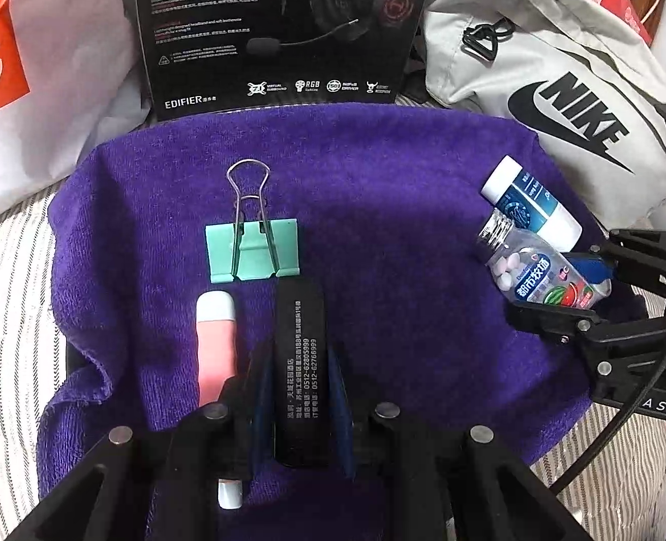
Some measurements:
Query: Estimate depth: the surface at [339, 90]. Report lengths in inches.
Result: 9.1
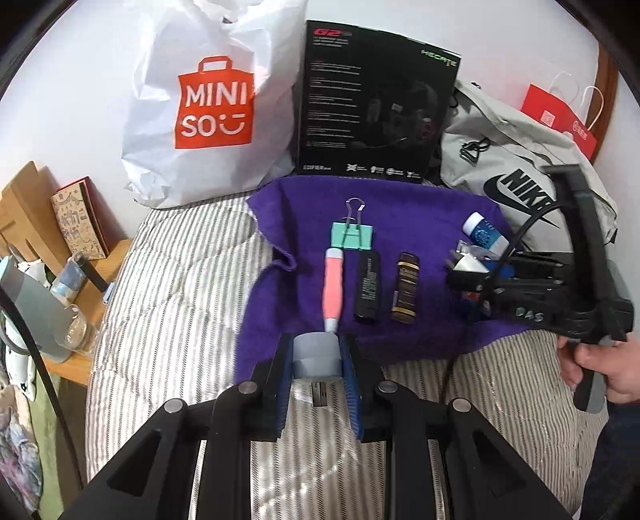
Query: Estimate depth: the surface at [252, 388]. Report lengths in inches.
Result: 3.0
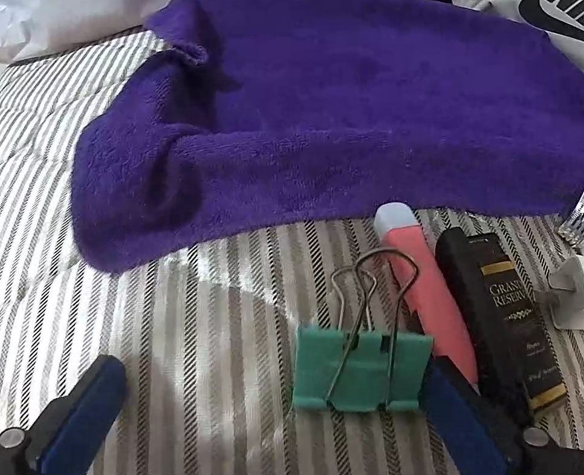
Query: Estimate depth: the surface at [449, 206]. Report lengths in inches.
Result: 6.1
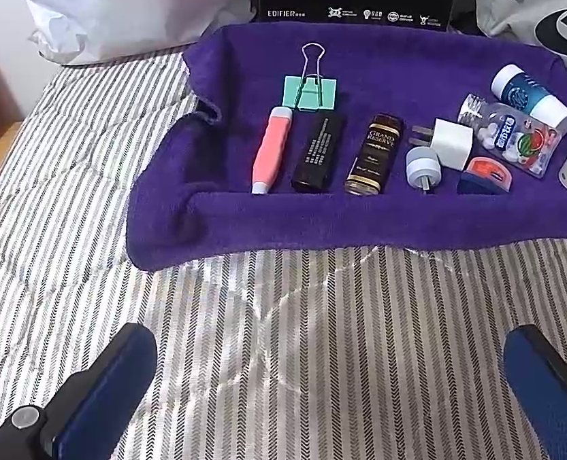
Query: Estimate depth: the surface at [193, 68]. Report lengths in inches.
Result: 12.6
